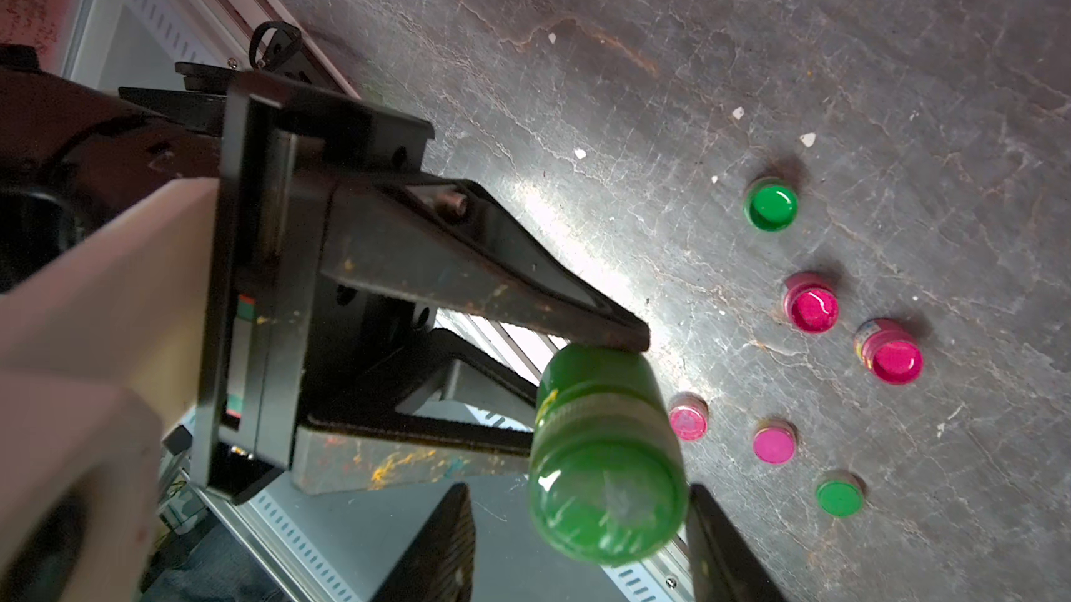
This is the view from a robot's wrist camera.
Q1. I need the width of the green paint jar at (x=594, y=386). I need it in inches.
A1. 1.2

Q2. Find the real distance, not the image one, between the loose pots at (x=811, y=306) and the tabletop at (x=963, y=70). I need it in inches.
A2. 6.1

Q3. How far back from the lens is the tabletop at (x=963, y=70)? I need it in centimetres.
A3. 25.1

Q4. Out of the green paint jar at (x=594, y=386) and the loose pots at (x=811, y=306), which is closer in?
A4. green paint jar

